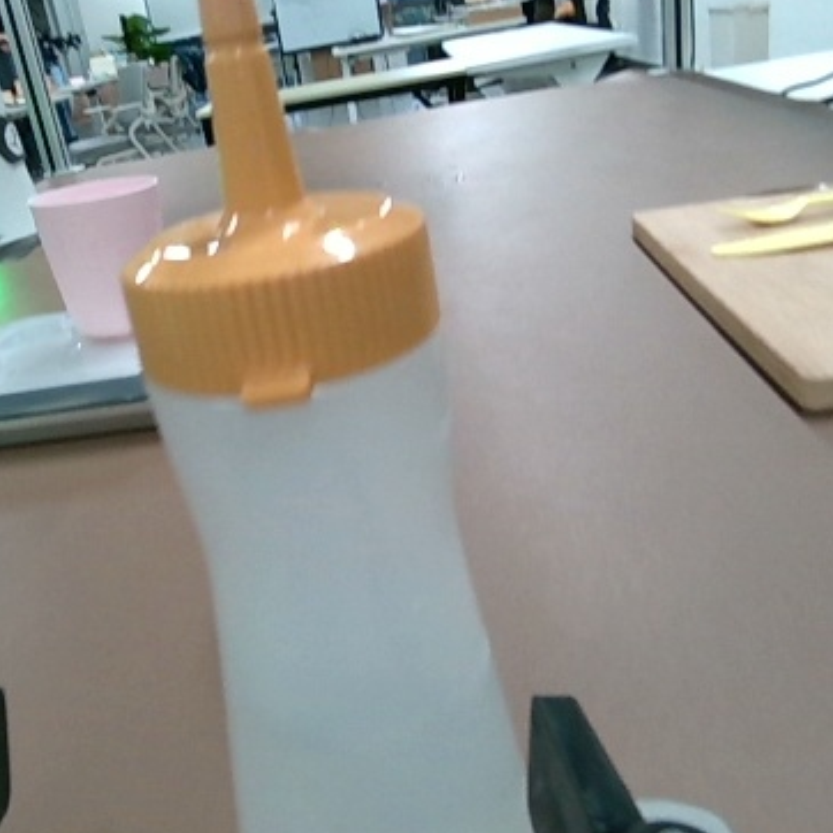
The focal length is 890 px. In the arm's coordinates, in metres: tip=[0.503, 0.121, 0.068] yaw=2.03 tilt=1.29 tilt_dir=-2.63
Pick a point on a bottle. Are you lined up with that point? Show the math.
Bottle: at (279, 309)
Going straight down, the gripper lands at: (276, 712)
Error right in the picture ~ 0.017 m
Error up in the picture ~ -0.006 m (measured in the arm's xy plane; from this camera angle, the point appears above the landing spot)
Picture right, in the arm's axes = (cos(yaw), sin(yaw)) = (cos(2.03), sin(2.03)) = (-0.443, 0.896)
Picture up, in the arm's axes = (-sin(yaw), cos(yaw)) = (-0.896, -0.443)
Move = error right * picture right + error up * picture up = 0.017 * (-0.443, 0.896) + (-0.006) * (-0.896, -0.443) = (-0.002, 0.018) m
New position = tip + move = (0.503, 0.121) + (-0.002, 0.018) = (0.501, 0.139) m
Length of the move = sqrt((-0.002)**2 + 0.018**2) = 0.018 m
Lined up (within 0.02 m)? 0.018 < 0.02, so yes
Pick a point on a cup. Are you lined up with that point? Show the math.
Cup: at (95, 222)
Going straight down, the gripper lands at: (276, 712)
Error right in the picture ~ -0.112 m
Error up in the picture ~ 0.360 m
Picture right, in the arm's axes = (cos(yaw), sin(yaw)) = (cos(2.03), sin(2.03)) = (-0.443, 0.896)
Picture up, in the arm's axes = (-sin(yaw), cos(yaw)) = (-0.896, -0.443)
Move = error right * picture right + error up * picture up = -0.112 * (-0.443, 0.896) + 0.360 * (-0.896, -0.443) = (-0.273, -0.260) m
New position = tip + move = (0.503, 0.121) + (-0.273, -0.260) = (0.230, -0.139) m
Length of the move = sqrt((-0.273)**2 + (-0.260)**2) = 0.377 m
Lined up (within 0.02 m)? 0.377 >= 0.02, so no
